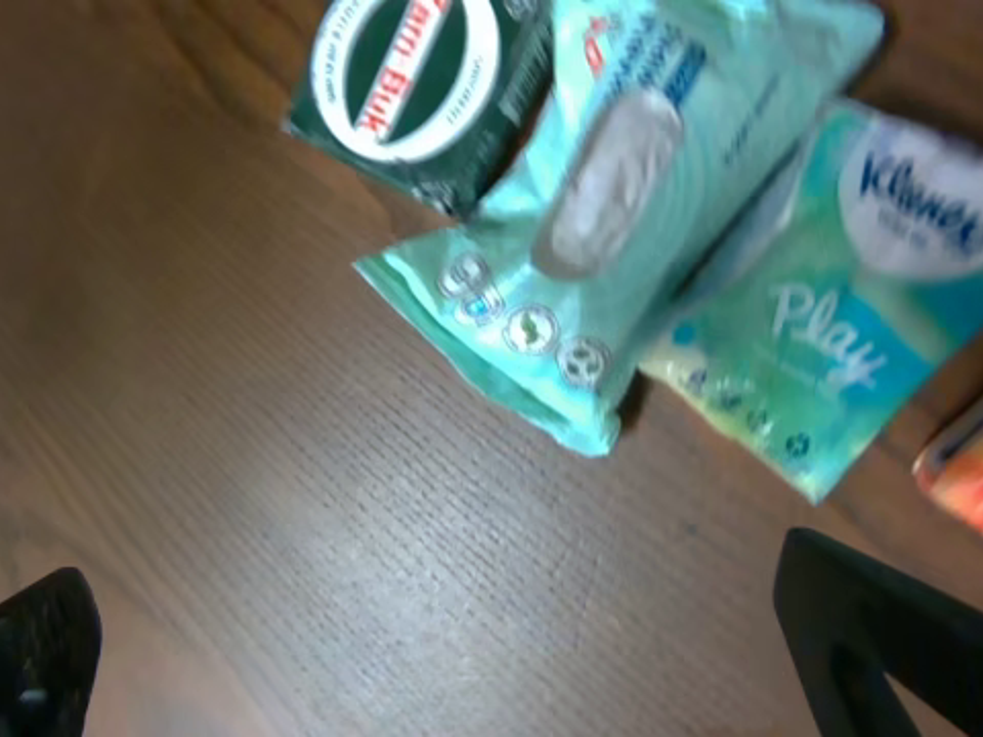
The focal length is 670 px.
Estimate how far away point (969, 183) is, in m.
0.133
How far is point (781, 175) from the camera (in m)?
0.153
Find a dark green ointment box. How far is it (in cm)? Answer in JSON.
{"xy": [429, 68], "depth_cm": 18.2}
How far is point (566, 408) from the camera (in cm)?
17.2
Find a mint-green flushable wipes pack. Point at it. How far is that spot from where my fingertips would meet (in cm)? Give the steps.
Where the fingertips would meet: pixel (414, 610), depth ~ 9.5 cm
Mint-green flushable wipes pack: pixel (898, 234), depth ~ 13.7 cm
Forward = object depth - fingertip depth = 13.7 - 9.5 = 4.2 cm
Right of the fingertips ~ 10.0 cm
Down from the fingertips ~ -6.2 cm
Total distance = sqrt(forward**2 + right**2 + down**2) = sqrt(4.2**2 + 10.0**2 + (-6.2)**2) = 12.5 cm
